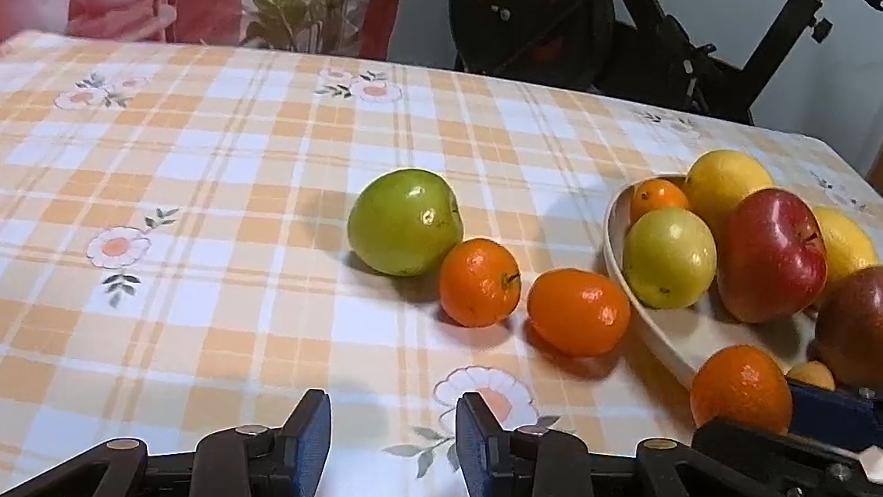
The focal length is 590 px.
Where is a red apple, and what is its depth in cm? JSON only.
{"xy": [773, 257], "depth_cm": 22.1}
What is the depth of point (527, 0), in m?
1.26
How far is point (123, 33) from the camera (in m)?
0.59
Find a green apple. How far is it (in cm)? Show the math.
Location: (403, 222)
Opposite edges: (364, 263), (446, 182)
Apparent size = √((446 − 364)² + (263 − 182)²) = 115 px
Real size ≈ 4.8 cm
Depth = focal length × real size ÷ apparent size = 590 × 4.8 ÷ 115 = 24.6 cm
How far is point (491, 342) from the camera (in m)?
0.23
